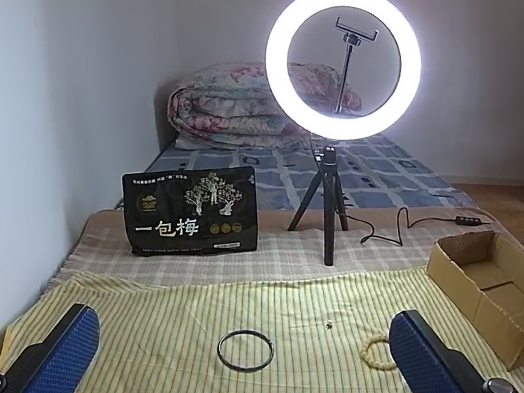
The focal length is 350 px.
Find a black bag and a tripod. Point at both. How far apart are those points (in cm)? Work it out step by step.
Black bag: pixel (174, 211), depth ≈ 61.1 cm
Tripod: pixel (326, 164), depth ≈ 60.6 cm
Offset across the image ≈ 28.0 cm
Depth offset = 61.1 - 60.6 = 0.5 cm
Straight-line distance = √(offset across the image² + depth offset²) = √(28.0² + 0.5²) = 28.0 cm
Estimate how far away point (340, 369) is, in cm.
38.0
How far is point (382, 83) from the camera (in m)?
1.673
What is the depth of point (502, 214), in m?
1.498
